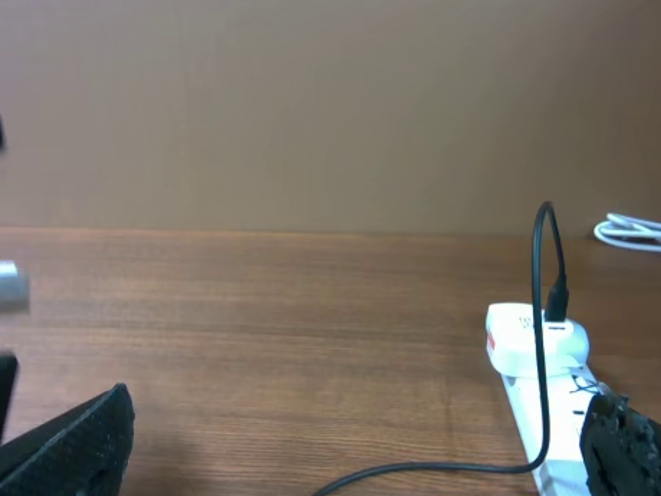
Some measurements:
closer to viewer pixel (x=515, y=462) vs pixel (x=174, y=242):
Pixel (x=515, y=462)
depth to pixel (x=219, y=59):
56cm
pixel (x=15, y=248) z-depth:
62cm
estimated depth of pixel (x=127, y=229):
67cm
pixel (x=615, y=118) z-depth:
56cm
